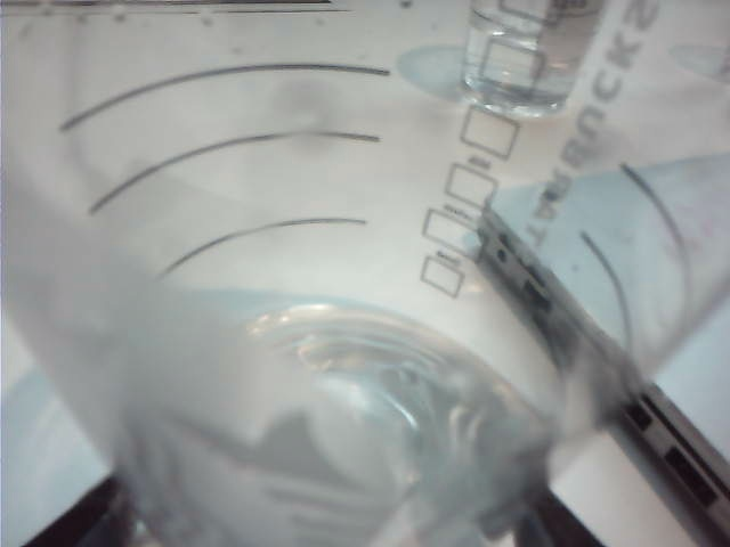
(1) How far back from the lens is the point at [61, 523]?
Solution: That's 7.9 cm.
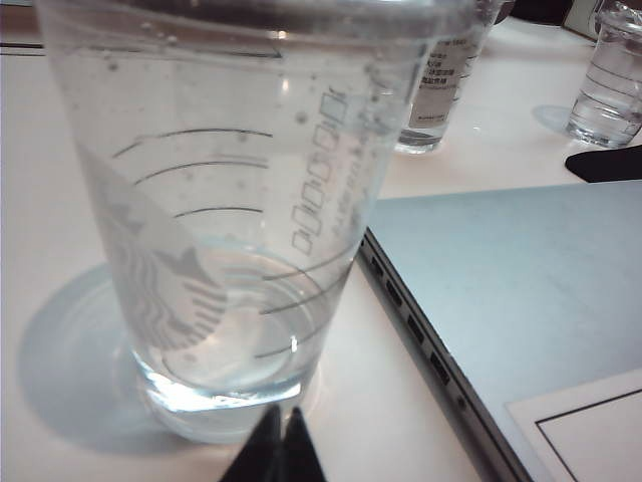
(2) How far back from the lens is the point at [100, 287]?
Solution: That's 20.6 cm.
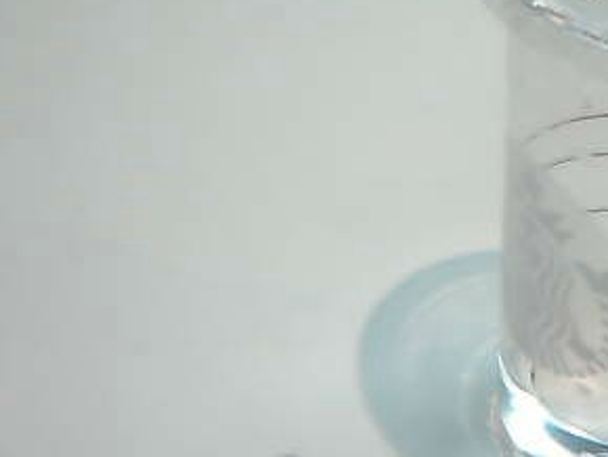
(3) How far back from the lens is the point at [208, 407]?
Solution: That's 28.9 cm.
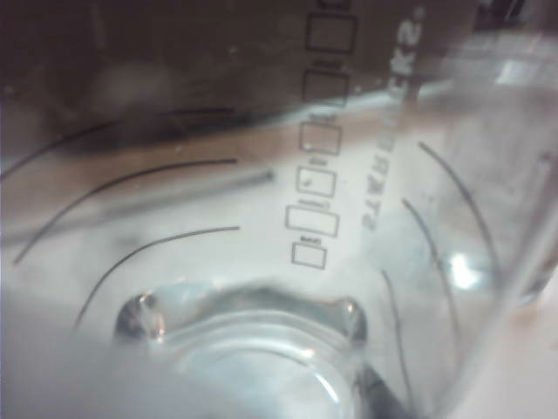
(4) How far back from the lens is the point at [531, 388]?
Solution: That's 18.3 cm.
